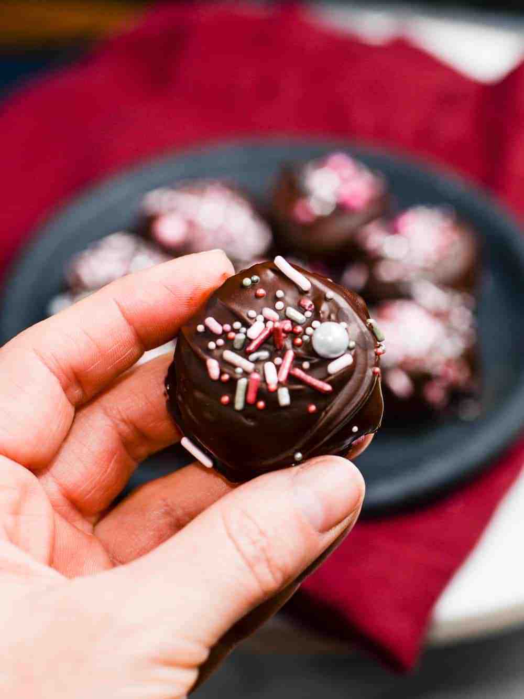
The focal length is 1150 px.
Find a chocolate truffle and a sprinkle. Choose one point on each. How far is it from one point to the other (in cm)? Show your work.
Chocolate truffle: at (275, 372), depth ≈ 21.5 cm
Sprinkle: at (310, 380), depth ≈ 21.3 cm
Gap across the image ≈ 0.7 cm
Depth gap = 21.5 - 21.3 = 0.2 cm
Straight-line distance = √(gap across the image² + depth gap²) = √(0.7² + 0.2²) = 0.7 cm
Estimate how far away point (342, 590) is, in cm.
27.8
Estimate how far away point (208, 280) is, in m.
0.236
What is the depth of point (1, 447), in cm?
22.2
